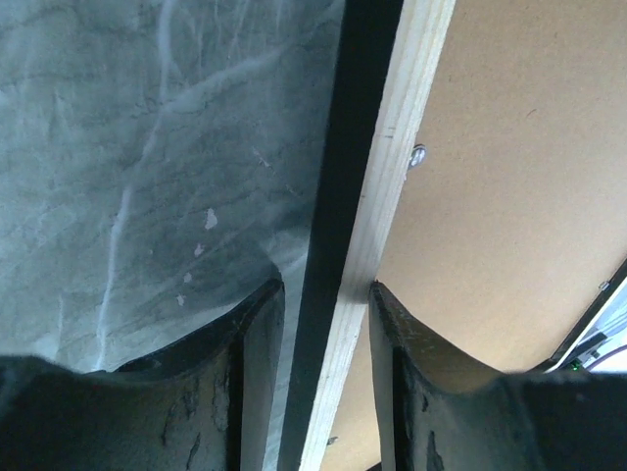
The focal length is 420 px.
(1) is pixel [524, 248] more distant from the lens than pixel [303, 32]
Write 1 for yes and 0 for no.
Solution: 1
(2) which of pixel [93, 267] and pixel [407, 340] does the camera see from farther away
Solution: pixel [93, 267]
(3) Using depth, how far is pixel [407, 340] from pixel [303, 32]? Give it in meters.
Solution: 0.074
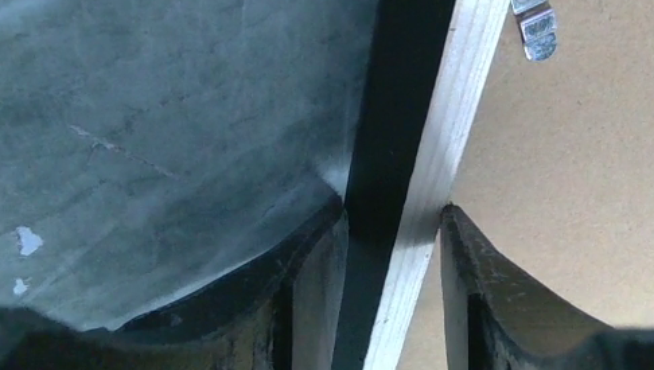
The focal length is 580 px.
(4) is pixel [501, 137] more distant from the lens than pixel [15, 88]
Write 1 for yes and 0 for no.
Solution: 1
(5) which of pixel [436, 73] and pixel [320, 205] does the camera see from farther away
Solution: pixel [320, 205]
(6) Using depth, how far is pixel [501, 137] from pixel [67, 53]? Give it in meters.
Solution: 0.111
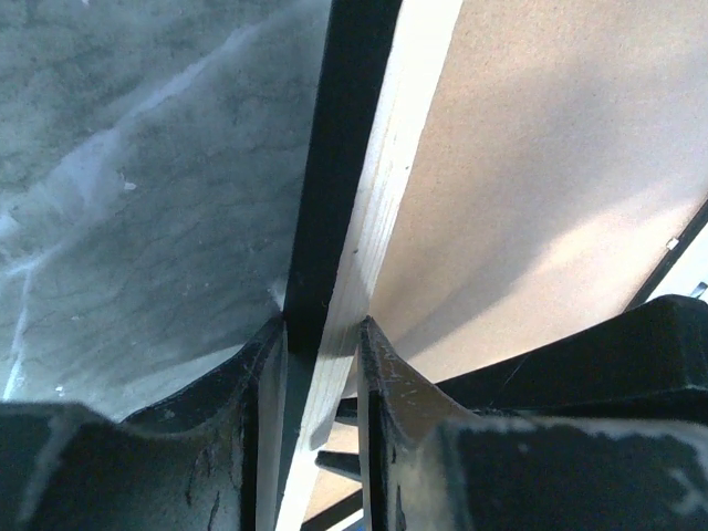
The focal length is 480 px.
(7) is pixel [163, 294] more distant from the lens than pixel [547, 427]
Write 1 for yes and 0 for no.
Solution: 1
(8) which of pixel [686, 241] and pixel [399, 70] does the camera see from farther away
Solution: pixel [686, 241]
(9) Using depth, how far is pixel [399, 70] from pixel [149, 388]? Give it in meters.
Solution: 0.107
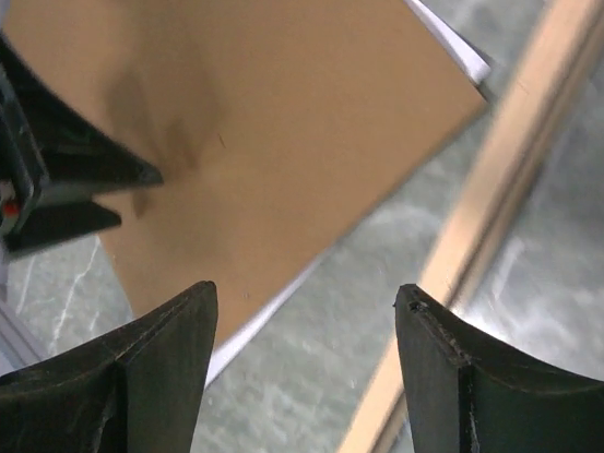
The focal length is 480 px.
(10) is pixel [546, 144] more distant from the lens than pixel [498, 407]
Write 1 for yes and 0 for no.
Solution: 1
(11) which of pixel [591, 96] and pixel [342, 367] does the camera see from farther away
Solution: pixel [342, 367]
(12) Using depth, how far is pixel [546, 144] from pixel [351, 390]? Give it in meters.
Solution: 0.164
